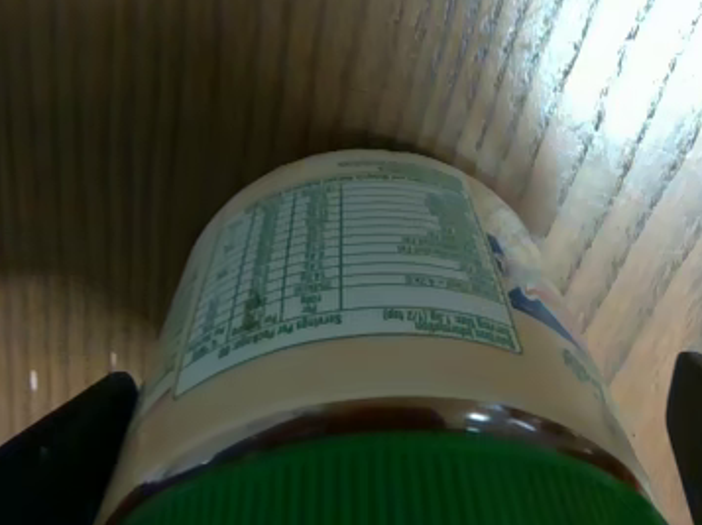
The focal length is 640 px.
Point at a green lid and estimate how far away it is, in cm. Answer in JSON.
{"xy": [402, 484], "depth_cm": 5.4}
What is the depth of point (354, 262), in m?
0.080
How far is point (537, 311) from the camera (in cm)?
8.2
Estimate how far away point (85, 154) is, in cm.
11.0
